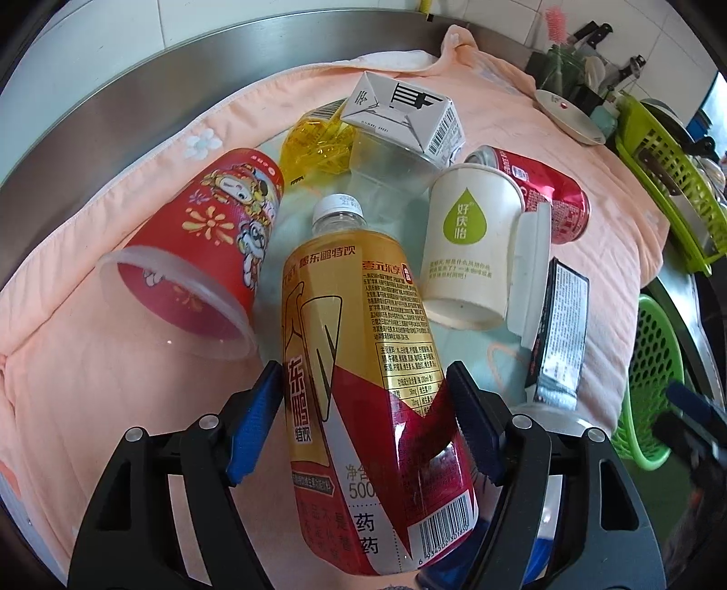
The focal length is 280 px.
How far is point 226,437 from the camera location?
0.222 feet

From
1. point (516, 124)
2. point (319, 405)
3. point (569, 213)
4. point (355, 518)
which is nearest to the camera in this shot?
point (355, 518)

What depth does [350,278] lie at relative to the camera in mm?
105

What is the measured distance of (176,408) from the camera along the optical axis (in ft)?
0.424

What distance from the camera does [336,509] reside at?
70 mm

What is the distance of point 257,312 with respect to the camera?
0.162m

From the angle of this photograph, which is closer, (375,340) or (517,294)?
(375,340)

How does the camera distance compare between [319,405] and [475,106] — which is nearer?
[319,405]

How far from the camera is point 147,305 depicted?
0.441 ft

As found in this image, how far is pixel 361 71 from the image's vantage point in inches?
11.31

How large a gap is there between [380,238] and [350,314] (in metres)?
0.038

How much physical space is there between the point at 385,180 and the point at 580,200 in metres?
0.163

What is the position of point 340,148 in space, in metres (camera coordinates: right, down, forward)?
(-0.017, -0.099, 0.172)

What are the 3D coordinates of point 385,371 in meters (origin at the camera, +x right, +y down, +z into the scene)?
(0.006, 0.025, 0.089)

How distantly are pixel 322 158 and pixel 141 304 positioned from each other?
16.4 cm

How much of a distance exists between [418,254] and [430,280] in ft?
0.186

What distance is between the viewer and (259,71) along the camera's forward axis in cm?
22.7

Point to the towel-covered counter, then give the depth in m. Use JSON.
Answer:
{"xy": [523, 123], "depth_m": 0.336}
